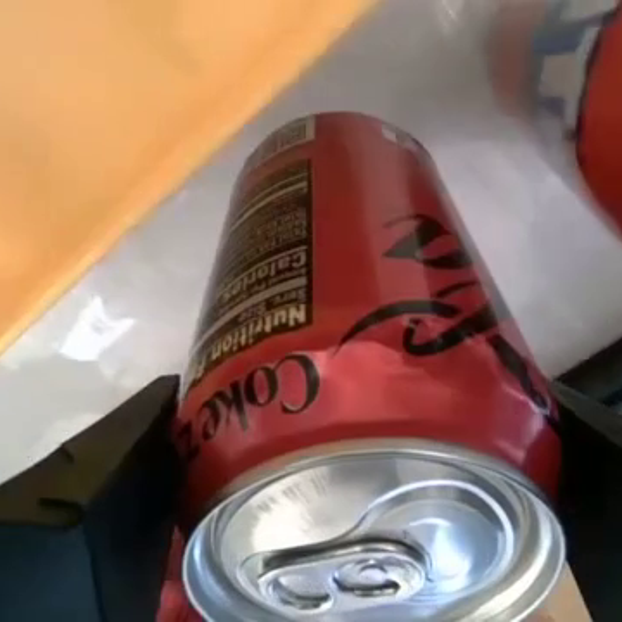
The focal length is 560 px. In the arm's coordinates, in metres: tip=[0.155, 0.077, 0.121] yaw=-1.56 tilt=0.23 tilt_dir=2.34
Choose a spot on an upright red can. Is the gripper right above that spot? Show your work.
Upright red can: at (361, 451)
Where the gripper would land: (380, 409)
Gap right in the picture: about -0.001 m
Gap up in the picture: about 0.022 m (as if seen from straight overhead; perspective puts the point's pixel below the landing spot)
Picture right, in the arm's axes = (cos(yaw), sin(yaw)) = (cos(-1.56), sin(-1.56)) = (0.011, -1.000)
Picture up, in the arm's axes = (-sin(yaw), cos(yaw)) = (1.000, 0.011)
Move = gap right * picture right + gap up * picture up = -0.001 * (0.011, -1.000) + 0.022 * (1.000, 0.011) = (0.022, 0.001) m
Goal = tip + move = (0.155, 0.077) + (0.022, 0.001) = (0.177, 0.078) m
Distance to move = sqrt(0.022^2 + 0.001^2) = 0.022 m
Lined up (within 0.02 m)? 0.022 >= 0.02, so no
